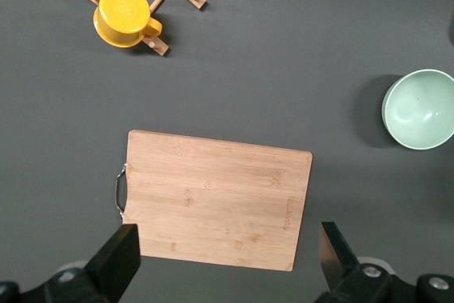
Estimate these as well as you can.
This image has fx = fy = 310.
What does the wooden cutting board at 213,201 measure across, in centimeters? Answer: 32.6 cm
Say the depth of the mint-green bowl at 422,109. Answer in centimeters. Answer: 55.7 cm
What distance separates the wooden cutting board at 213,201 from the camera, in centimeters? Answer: 57.3 cm
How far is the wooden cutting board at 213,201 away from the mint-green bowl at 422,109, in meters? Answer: 0.417 m
